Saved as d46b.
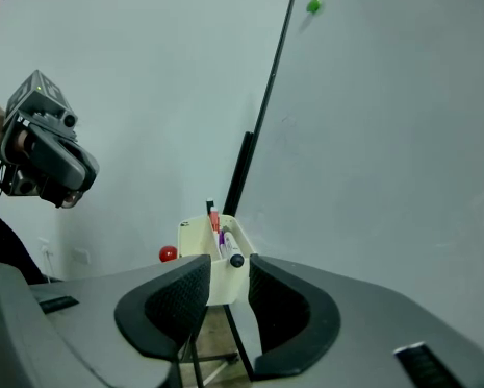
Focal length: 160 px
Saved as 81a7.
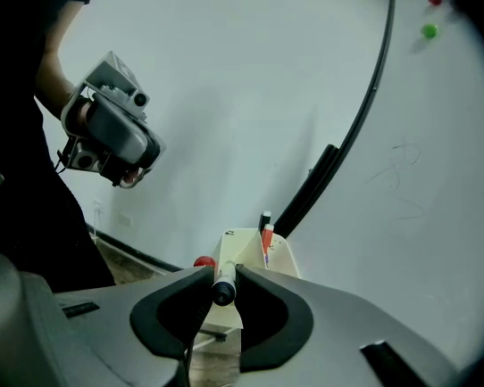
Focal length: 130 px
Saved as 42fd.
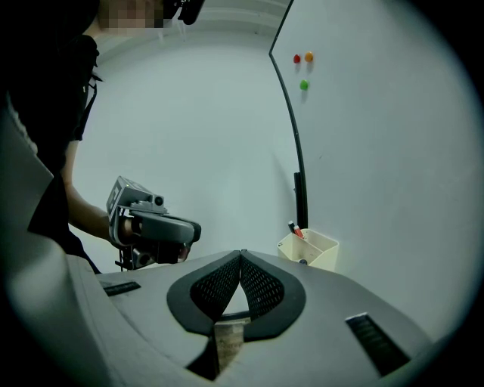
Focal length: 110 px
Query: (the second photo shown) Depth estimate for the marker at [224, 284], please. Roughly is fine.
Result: approximately 0.09 m
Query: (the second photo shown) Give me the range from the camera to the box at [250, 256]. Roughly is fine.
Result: approximately 0.19 m
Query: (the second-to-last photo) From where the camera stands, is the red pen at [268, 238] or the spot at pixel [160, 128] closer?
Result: the red pen at [268, 238]
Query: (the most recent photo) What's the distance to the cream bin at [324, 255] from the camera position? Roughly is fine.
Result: approximately 0.17 m
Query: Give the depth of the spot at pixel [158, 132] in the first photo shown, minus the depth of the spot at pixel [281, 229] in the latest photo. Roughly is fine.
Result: -0.18 m
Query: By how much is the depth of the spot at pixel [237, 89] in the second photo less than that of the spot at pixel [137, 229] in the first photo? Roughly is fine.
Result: 0.19 m
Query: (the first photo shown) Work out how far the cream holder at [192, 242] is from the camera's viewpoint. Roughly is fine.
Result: approximately 0.29 m
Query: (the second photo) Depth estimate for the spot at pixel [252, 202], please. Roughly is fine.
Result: approximately 0.71 m
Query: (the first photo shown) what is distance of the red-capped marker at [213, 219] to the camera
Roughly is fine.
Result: approximately 0.27 m
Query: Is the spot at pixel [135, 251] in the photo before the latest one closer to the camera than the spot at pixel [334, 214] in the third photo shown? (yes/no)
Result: no
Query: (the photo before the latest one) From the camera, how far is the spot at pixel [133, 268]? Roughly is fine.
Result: approximately 0.70 m
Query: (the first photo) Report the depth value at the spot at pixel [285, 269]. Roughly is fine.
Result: approximately 0.08 m
